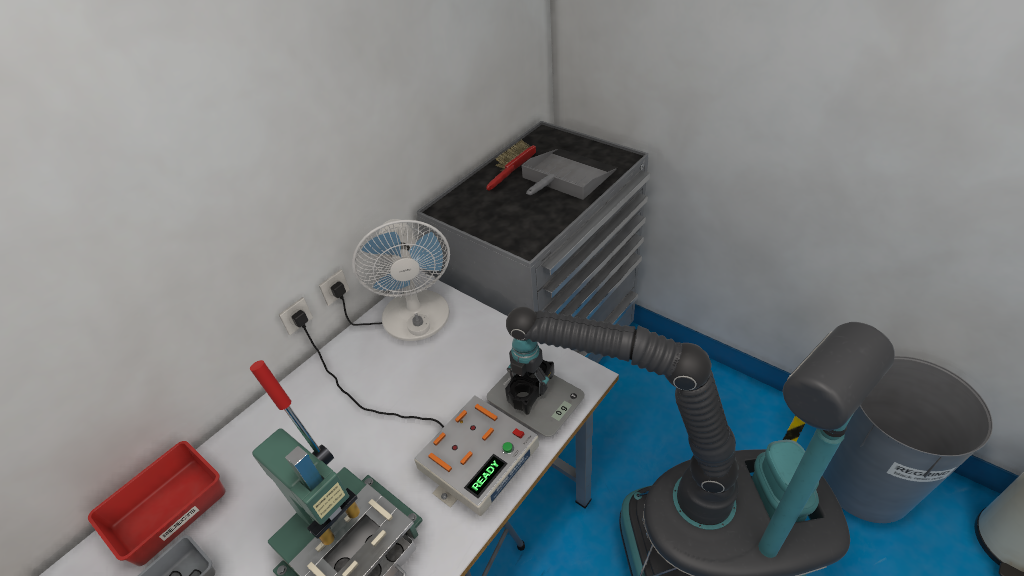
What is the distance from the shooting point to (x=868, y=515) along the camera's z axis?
1993mm

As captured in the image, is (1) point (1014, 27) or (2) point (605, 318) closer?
(1) point (1014, 27)

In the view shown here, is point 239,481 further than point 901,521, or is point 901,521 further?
point 901,521

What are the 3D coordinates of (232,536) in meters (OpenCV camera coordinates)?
(-0.652, 0.580, 1.371)

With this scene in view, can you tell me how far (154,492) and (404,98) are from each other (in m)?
1.221

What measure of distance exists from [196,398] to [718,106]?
1.740 m

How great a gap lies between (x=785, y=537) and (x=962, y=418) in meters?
0.827

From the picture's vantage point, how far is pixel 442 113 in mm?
1823

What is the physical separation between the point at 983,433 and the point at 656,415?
40.99 inches

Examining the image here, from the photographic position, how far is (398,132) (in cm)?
171.0

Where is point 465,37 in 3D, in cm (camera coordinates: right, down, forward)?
(-14.0, -75.6, 177.5)

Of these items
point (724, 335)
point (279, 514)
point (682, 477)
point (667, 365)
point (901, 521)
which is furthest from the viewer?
point (724, 335)

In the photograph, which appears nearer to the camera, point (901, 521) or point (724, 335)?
point (901, 521)

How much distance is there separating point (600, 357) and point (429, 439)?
1.099 m

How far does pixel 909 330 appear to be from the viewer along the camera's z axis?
1.910 meters

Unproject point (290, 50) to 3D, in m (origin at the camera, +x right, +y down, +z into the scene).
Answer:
(-0.509, -0.546, 1.350)

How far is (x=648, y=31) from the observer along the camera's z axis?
1.866 meters

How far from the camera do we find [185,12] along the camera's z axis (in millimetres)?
1149

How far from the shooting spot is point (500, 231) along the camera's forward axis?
1.790 meters

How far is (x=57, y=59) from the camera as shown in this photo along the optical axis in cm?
102.0

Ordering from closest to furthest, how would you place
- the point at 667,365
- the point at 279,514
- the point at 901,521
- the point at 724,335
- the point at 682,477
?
the point at 667,365, the point at 279,514, the point at 682,477, the point at 901,521, the point at 724,335

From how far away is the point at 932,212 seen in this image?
65.10 inches

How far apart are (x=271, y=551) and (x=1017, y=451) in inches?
89.74
